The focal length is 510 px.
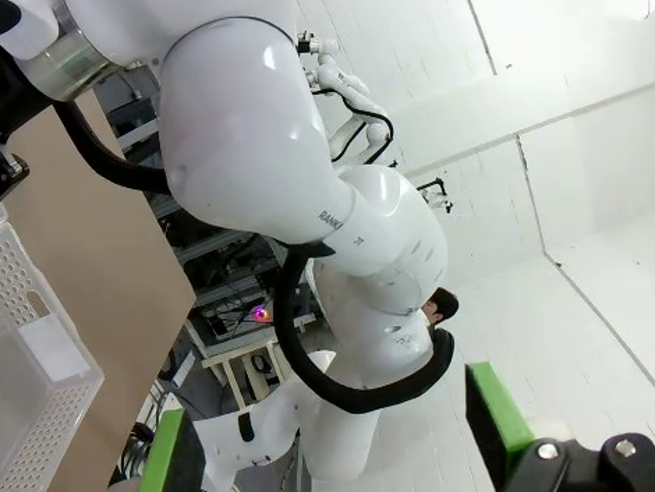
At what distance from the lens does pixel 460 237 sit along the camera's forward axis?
13.939 ft

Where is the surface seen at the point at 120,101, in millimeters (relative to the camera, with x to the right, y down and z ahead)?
(-1279, -903, 2879)

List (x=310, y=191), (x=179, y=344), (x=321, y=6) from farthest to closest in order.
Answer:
(x=321, y=6) → (x=179, y=344) → (x=310, y=191)

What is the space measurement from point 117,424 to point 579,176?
421.5 centimetres

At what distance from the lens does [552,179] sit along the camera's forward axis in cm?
399.7

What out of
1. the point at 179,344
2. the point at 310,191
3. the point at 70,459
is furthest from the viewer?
the point at 179,344

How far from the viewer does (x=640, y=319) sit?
3.045 m

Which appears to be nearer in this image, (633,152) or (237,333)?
(237,333)

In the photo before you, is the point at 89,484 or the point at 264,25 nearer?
the point at 264,25

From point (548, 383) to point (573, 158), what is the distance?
77.44 inches

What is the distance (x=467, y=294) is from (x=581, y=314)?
1.135 m

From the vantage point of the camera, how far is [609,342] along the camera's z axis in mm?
3032

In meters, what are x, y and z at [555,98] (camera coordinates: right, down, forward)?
(1.852, -1.198, 3.717)

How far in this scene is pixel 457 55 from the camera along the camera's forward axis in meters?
3.647

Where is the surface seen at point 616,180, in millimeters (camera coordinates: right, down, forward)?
(2545, -579, 3940)

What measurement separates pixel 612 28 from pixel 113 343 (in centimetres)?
423.9

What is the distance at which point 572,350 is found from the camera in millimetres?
3159

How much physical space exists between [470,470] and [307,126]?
2944 mm

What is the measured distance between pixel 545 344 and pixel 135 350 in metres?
3.236

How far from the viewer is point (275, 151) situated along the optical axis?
25.7cm

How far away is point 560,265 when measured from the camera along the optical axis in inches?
159.10

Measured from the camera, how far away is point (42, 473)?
0.394 metres

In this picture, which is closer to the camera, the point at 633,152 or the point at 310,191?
the point at 310,191
